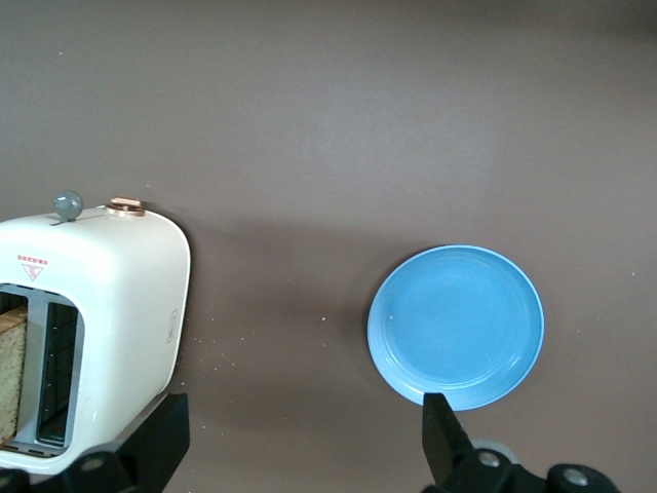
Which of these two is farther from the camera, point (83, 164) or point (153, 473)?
point (83, 164)

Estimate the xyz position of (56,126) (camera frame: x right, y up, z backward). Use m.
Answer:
(-0.316, 0.142, -0.453)

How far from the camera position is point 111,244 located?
1.081ft

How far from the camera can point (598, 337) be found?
0.472m

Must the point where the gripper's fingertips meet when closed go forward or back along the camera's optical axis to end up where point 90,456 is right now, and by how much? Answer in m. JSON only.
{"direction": "back", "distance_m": 0.056}

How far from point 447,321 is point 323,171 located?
0.228 metres

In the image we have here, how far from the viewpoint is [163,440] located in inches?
5.02

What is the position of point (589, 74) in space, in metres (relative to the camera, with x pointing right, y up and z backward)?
(0.277, 0.189, -0.423)

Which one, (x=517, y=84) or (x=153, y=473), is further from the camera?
(x=517, y=84)

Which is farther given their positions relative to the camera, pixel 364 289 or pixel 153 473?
pixel 364 289

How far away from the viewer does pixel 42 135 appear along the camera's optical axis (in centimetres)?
45.5

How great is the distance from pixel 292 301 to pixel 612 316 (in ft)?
1.249

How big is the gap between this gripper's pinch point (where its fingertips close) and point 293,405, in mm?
363

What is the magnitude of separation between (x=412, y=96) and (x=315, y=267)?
0.722 ft

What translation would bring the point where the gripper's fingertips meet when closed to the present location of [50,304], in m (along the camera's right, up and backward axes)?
(-0.220, 0.018, -0.159)

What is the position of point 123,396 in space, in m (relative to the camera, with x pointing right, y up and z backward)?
(-0.191, -0.134, -0.362)

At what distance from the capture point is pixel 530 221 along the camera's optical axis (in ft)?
1.483

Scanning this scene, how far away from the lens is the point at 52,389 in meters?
0.347

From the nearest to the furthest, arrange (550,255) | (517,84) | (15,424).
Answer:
(15,424)
(517,84)
(550,255)

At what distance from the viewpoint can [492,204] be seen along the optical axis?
1.478 feet

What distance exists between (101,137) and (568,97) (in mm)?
523

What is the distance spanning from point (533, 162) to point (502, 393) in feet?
0.878

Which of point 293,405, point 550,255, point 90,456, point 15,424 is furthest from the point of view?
point 293,405

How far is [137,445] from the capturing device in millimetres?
114

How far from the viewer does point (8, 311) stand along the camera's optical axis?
33.0 centimetres

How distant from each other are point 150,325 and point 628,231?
527mm

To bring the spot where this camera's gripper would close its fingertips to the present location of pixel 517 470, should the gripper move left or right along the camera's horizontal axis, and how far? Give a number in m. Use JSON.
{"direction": "right", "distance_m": 0.058}
